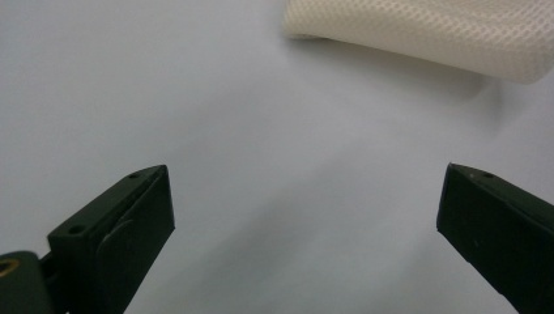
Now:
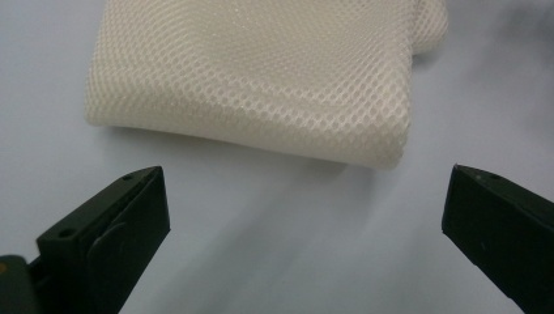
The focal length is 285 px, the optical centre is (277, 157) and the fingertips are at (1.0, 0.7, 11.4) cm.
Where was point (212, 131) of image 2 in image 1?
[382, 41]
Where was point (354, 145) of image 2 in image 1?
[506, 54]
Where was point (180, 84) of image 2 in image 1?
out of view
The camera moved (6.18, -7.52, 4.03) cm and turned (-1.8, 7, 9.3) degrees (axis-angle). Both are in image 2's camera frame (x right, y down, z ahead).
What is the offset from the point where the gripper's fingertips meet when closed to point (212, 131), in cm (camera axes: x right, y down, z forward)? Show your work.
In image 1: (382, 41)
Lens distortion: small
With the camera's turn undone = (382, 41) rotated by (1.8, -7, -9.3) degrees = (325, 22)
Shift in x = 325 - 212 = 113 px
Pixels from centre = 325 - 277 = 48 px
Depth = (focal length * move right - pixels from centre * move ahead) / shift = (285 * 6.18 - 48 * 4.03) / 113 = (1761.3 - 193.44) / 113 = 1567.86 / 113 = 13.9 cm
Right of the camera = (x - centre x) * depth / focal length = (212 - 277) * 13.9 / 285 = -3.2 cm
Down from the camera = (y - centre y) * depth / focal length = (131 - 157) * 13.9 / 285 = -1.3 cm
Offset = (right, down, depth) - fingertips = (-3.2, -1.3, 13.9) - (1.0, 0.7, 11.4) = (-4.2, -2.0, 2.5) cm
Is that point where the fingertips would close? no
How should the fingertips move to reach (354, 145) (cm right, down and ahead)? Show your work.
In image 1: (506, 54)
Lens distortion: small
With the camera's turn undone = (506, 54) rotated by (1.8, -7, -9.3) degrees = (438, 22)
Shift in y = 22 - 145 = -123 px
Pixels from centre = 22 - 157 = -135 px
Depth = (focal length * move down - pixels from centre * move ahead) / shift = (285 * (-7.52) - (-135) * 4.03) / (-123) = (-2143.2 - (-544.05)) / (-123) = -1599.15 / (-123) = 13.0 cm
Right of the camera = (x - centre x) * depth / focal length = (354 - 277) * 13.0 / 285 = 3.5 cm
Down from the camera = (y - centre y) * depth / focal length = (145 - 157) * 13.0 / 285 = -0.5 cm
Offset = (right, down, depth) - fingertips = (3.5, -0.5, 13.0) - (1.0, 0.7, 11.4) = (2.5, -1.2, 1.6) cm
Is that point where the fingertips would close? no
